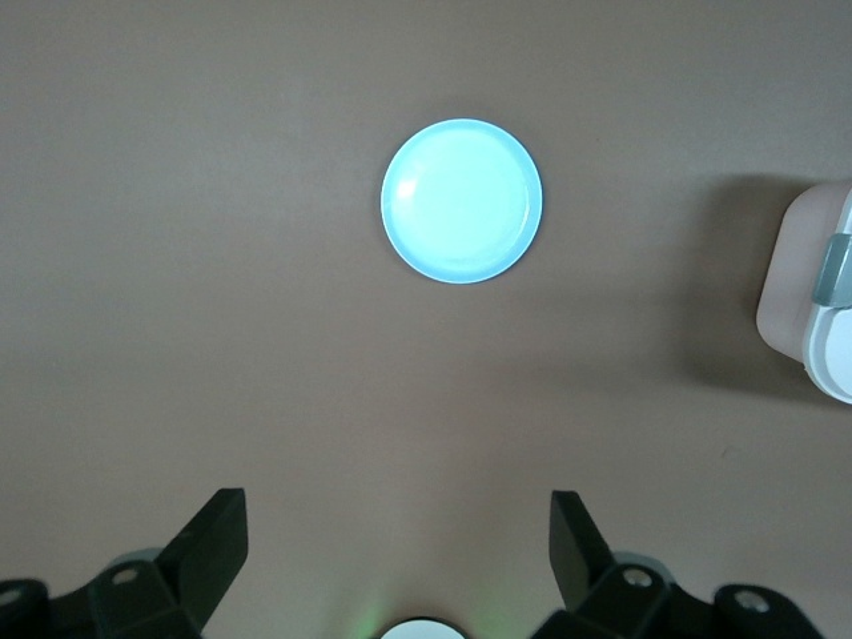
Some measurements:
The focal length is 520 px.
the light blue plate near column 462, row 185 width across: 18.5 cm
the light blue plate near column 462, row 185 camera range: 60.1 cm
